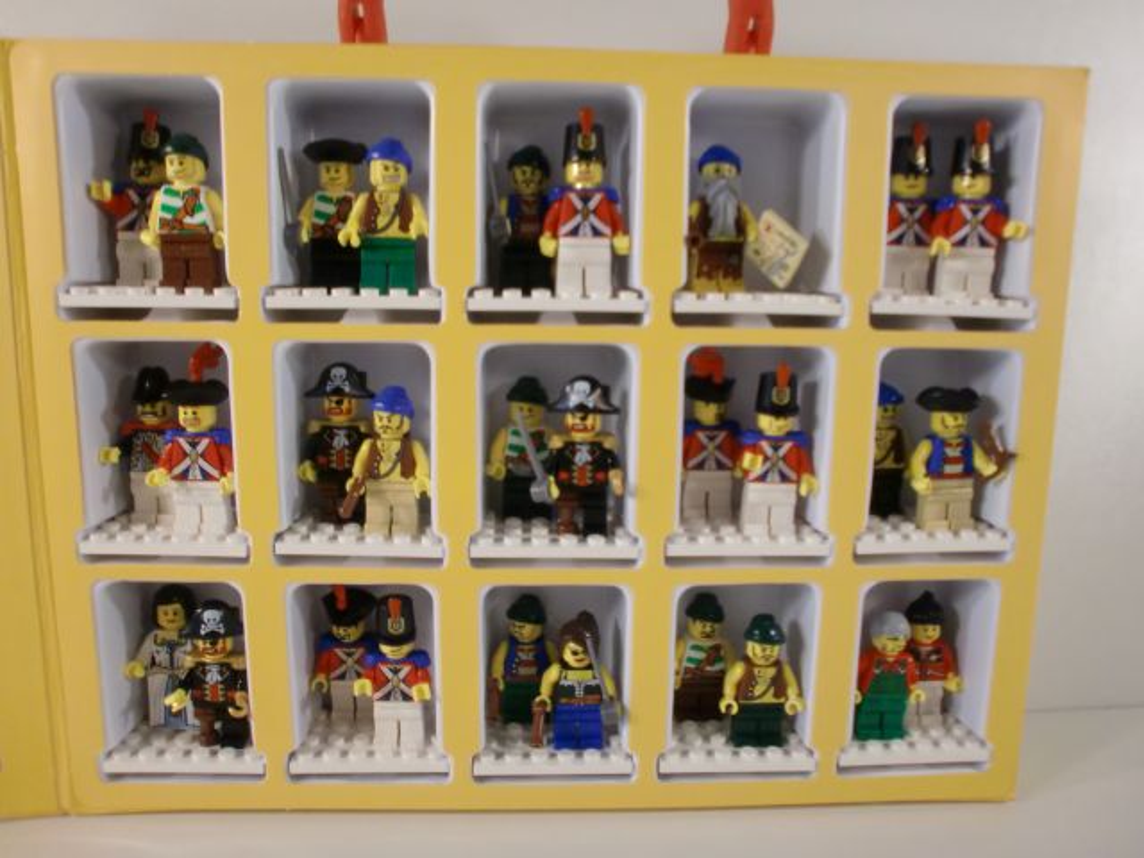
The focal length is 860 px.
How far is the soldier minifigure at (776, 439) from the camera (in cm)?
25.8
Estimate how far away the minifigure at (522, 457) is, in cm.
26.8
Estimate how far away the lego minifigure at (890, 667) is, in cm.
26.9
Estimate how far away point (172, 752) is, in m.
0.273
